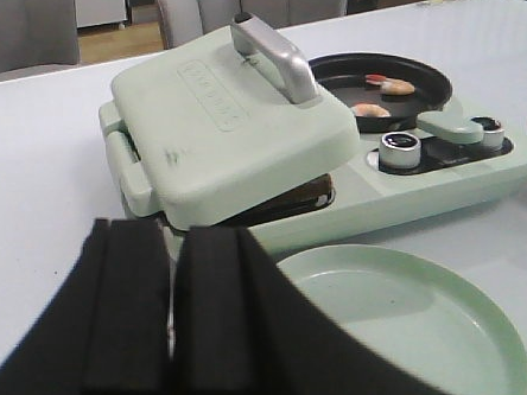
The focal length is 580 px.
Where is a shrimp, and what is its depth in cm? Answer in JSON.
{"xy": [388, 85], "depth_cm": 64.2}
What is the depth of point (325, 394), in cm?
6.4
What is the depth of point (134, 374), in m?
0.074
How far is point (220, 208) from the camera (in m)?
0.434
